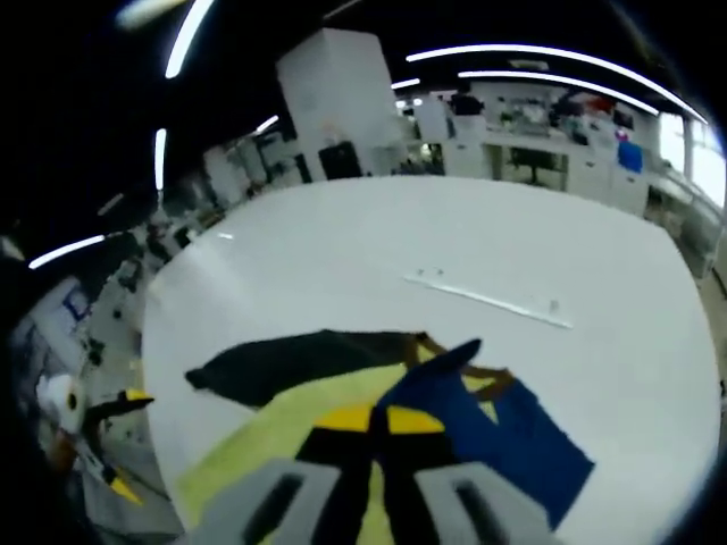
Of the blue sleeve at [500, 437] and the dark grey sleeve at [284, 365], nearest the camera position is the blue sleeve.
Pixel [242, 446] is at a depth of 23.0 cm.
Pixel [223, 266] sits 71.2 cm from the camera.
